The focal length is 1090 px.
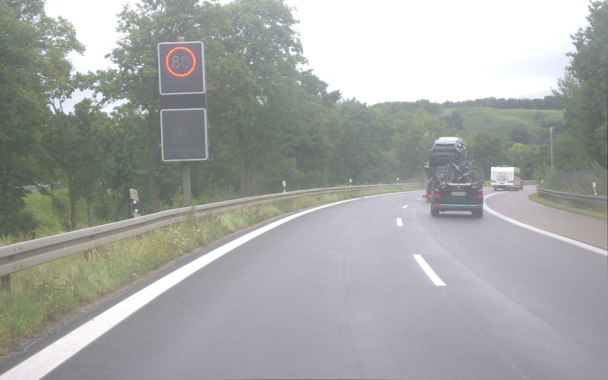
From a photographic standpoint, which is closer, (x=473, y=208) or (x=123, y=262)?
(x=123, y=262)

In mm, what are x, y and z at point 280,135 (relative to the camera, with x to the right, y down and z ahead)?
(-1344, -3169, 67610)

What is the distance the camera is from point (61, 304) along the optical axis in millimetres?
10903

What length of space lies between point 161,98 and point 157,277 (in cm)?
2270

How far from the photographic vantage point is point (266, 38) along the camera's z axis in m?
66.1

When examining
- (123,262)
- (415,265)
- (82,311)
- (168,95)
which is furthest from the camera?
(168,95)

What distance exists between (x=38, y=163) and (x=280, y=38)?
19.1 m

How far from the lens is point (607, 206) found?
4895 cm

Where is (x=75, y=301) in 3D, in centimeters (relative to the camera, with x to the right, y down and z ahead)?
(-242, 123, 1159)

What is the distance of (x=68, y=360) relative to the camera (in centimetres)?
889

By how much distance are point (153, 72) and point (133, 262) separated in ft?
79.3

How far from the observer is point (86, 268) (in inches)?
570

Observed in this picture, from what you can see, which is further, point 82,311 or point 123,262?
point 123,262

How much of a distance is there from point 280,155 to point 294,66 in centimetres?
547

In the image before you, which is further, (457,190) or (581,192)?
(581,192)

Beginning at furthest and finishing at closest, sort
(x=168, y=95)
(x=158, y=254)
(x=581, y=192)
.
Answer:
1. (x=581, y=192)
2. (x=168, y=95)
3. (x=158, y=254)

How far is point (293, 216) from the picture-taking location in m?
37.3

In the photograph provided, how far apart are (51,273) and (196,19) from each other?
24.6 meters

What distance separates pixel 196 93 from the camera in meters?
33.4

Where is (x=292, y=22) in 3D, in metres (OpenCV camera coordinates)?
(-0.58, -9.97, 66.72)

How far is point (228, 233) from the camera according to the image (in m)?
25.2

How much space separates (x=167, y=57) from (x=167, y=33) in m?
4.44

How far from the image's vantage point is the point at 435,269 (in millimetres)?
17833
